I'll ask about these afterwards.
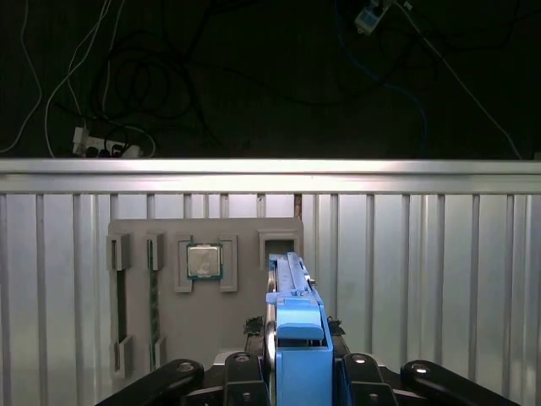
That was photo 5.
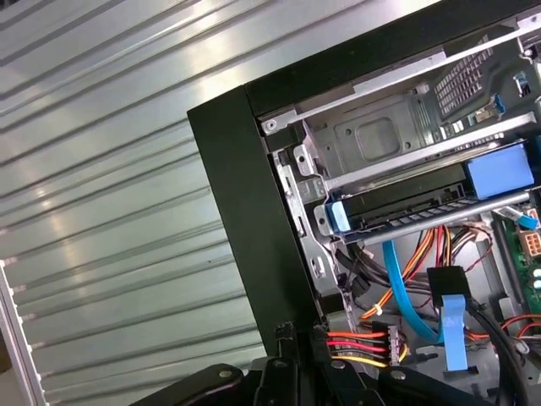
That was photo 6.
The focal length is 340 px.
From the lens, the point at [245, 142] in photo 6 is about 175 millimeters away.
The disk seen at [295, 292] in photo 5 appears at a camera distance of 156 millimeters.
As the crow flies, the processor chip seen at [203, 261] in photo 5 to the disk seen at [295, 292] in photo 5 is 202 millimeters.
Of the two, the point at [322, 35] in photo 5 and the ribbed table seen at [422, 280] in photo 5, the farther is the point at [322, 35] in photo 5.
